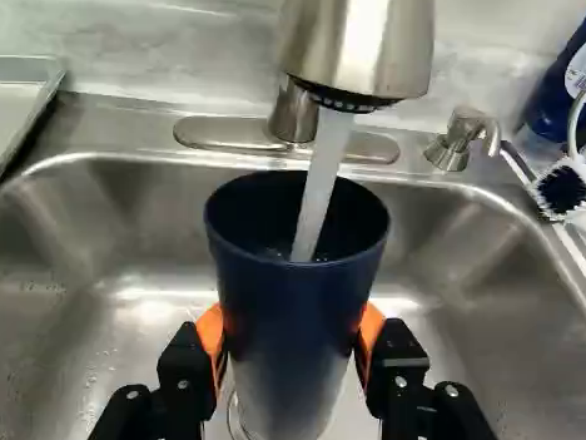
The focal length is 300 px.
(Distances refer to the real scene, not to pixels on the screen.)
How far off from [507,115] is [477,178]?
136mm

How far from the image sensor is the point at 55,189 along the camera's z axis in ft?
0.947

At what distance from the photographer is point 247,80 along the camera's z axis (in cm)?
38.3

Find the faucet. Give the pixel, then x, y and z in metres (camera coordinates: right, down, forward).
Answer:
(358, 15), at (0.018, -0.055, 0.088)

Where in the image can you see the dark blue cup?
(296, 317)

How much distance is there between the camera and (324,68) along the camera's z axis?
0.290 feet

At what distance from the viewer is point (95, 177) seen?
1.005ft

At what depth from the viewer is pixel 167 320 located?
387 mm

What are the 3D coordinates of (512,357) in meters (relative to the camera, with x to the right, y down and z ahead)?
(0.248, 0.155, 0.320)

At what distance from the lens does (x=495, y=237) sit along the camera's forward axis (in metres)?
0.353

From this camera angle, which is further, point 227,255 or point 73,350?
point 73,350

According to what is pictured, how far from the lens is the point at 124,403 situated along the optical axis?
0.348 feet

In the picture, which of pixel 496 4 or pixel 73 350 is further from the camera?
pixel 496 4

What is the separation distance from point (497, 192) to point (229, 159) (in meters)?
0.307

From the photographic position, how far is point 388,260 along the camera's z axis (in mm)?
422

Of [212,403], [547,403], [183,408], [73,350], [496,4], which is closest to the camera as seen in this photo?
[183,408]

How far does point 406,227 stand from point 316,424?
276mm

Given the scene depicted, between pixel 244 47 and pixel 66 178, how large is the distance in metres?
0.237

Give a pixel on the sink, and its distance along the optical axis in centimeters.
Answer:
(15, 367), 24.6 centimeters

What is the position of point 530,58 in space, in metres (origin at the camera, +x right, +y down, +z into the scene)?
(0.295, -0.199, 0.391)
